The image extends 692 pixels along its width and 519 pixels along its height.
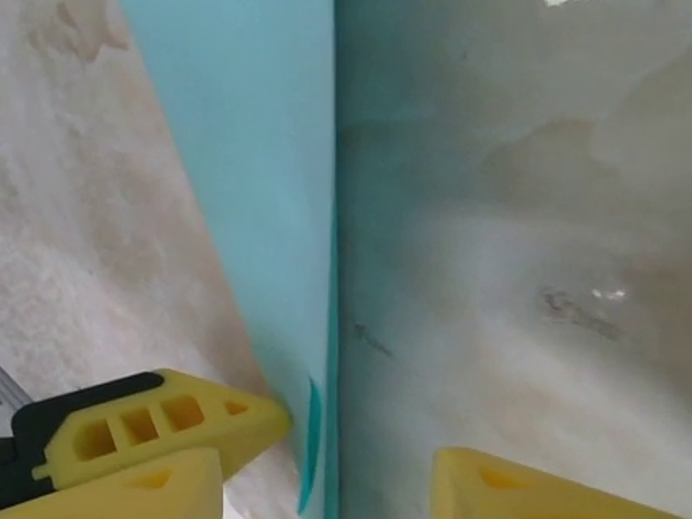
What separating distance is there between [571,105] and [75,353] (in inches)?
13.07

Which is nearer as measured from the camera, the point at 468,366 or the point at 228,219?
the point at 468,366

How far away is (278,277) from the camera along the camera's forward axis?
0.16 meters

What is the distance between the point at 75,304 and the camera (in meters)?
0.32

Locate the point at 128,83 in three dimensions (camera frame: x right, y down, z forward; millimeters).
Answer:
(-63, -51, 181)

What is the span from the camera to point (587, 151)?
3.49 inches

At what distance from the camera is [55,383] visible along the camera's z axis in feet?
1.42

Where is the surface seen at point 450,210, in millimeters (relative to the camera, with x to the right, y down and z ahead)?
(18, -8, 111)

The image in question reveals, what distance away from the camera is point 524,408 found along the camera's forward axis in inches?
4.62

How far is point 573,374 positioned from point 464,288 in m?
0.02

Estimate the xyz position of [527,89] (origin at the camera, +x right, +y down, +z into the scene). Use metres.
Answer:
(0.026, -0.024, 0.091)

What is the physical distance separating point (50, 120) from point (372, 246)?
0.562 feet

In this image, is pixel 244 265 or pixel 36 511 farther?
pixel 244 265

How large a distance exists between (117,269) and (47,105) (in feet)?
0.22

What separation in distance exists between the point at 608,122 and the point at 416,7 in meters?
0.04

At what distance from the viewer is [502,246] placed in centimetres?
10.6

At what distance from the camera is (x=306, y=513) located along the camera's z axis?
0.20 m

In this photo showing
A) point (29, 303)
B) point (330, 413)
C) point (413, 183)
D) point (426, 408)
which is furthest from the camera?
point (29, 303)

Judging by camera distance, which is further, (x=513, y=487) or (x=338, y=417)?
(x=338, y=417)

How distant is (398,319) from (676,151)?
0.220ft

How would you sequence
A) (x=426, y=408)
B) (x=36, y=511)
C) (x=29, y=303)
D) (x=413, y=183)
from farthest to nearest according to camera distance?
(x=29, y=303) > (x=426, y=408) > (x=413, y=183) > (x=36, y=511)

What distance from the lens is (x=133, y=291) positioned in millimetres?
246

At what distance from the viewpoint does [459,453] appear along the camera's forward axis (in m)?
0.09
